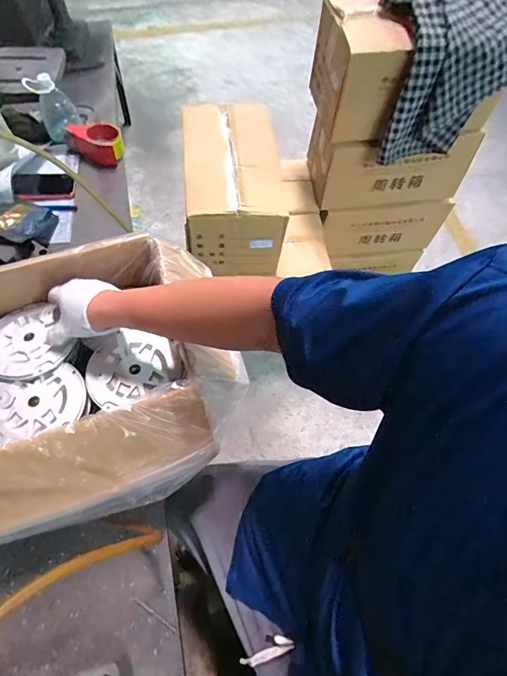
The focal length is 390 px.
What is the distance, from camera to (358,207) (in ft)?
4.127

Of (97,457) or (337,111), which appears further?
(337,111)

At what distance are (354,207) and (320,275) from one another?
98.1 cm

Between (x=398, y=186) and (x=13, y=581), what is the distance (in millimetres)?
1302

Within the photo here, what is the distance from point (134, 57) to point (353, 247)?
1733 millimetres

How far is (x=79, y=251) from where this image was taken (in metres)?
0.570

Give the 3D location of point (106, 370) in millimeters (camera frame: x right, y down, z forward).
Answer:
(-213, 49, 549)

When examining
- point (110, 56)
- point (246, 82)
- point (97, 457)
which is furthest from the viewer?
point (246, 82)

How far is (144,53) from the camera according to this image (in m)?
2.193

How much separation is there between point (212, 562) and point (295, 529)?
0.567 ft

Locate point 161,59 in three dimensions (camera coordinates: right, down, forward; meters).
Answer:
(-0.517, -1.525, 2.215)

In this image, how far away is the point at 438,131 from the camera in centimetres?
100.0

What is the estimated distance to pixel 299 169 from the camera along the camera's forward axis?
1330 mm

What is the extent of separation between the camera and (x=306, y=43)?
2.188 meters

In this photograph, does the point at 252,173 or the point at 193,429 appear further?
the point at 252,173

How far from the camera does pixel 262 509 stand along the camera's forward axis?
53.6cm

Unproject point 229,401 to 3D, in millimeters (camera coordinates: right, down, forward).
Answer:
(-36, 93, 552)

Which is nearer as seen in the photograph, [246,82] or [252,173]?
[252,173]

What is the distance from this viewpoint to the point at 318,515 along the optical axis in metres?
0.485

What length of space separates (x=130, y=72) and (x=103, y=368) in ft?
7.421

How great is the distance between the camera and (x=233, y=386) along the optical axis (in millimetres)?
546

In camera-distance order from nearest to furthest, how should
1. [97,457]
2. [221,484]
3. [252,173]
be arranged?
1. [97,457]
2. [221,484]
3. [252,173]

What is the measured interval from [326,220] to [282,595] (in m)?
1.090
